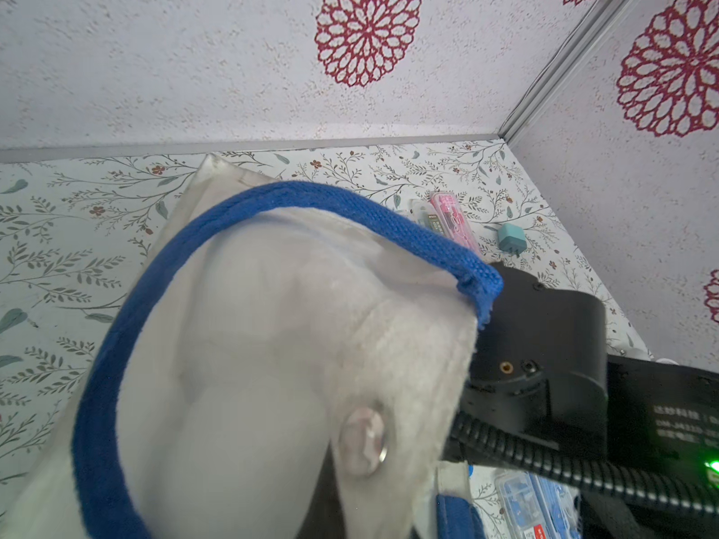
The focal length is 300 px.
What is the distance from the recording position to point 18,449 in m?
0.269

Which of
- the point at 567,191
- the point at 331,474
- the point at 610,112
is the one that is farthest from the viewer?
the point at 567,191

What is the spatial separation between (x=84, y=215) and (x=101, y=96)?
14.6 cm

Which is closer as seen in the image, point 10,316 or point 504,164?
point 10,316

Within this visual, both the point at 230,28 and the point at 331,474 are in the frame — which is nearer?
the point at 331,474

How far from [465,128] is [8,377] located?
827mm

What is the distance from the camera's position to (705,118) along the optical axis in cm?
48.7

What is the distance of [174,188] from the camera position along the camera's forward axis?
0.420 meters

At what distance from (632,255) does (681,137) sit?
0.685ft

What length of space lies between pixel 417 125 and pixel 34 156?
0.623 metres

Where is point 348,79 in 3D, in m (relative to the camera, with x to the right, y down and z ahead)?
(-0.019, -0.299, 0.504)

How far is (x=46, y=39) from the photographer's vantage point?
0.321m

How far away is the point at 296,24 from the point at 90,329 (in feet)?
1.418

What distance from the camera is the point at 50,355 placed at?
30.4cm

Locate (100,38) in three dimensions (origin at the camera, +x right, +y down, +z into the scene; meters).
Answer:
(-0.292, -0.245, 0.339)

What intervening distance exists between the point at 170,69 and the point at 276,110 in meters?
0.152

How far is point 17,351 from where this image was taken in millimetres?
298

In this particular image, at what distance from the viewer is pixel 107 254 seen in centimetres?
35.9

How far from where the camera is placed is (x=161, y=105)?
422mm

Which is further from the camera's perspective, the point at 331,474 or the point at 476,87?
the point at 476,87

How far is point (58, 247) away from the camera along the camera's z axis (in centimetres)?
34.8

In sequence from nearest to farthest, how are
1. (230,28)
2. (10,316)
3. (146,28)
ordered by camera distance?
1. (10,316)
2. (146,28)
3. (230,28)

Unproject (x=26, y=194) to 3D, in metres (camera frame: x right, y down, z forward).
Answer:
(-0.402, -0.085, 0.364)
